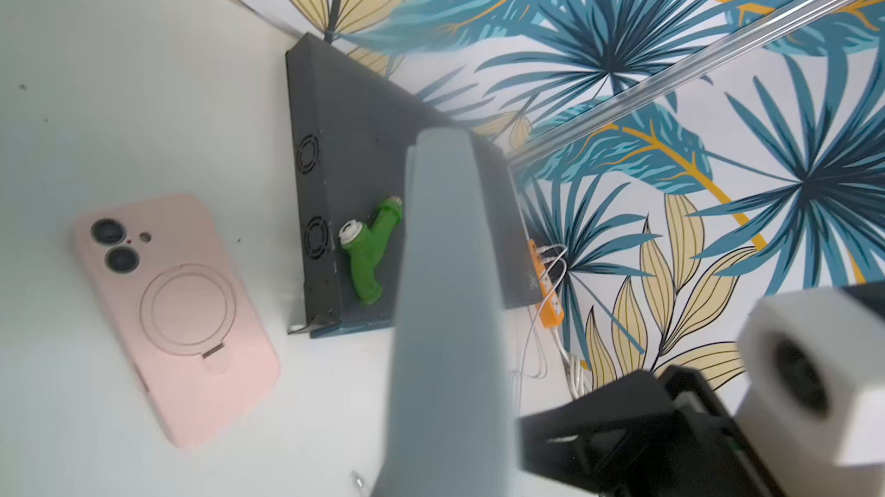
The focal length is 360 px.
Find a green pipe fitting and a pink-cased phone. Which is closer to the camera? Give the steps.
Green pipe fitting: at (363, 242), depth ≈ 31.1 cm
Pink-cased phone: at (150, 248), depth ≈ 23.7 cm
Comparison: 23.7 < 31.1
Closer: pink-cased phone
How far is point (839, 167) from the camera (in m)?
0.560
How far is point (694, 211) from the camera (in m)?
0.665
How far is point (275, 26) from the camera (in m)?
0.416
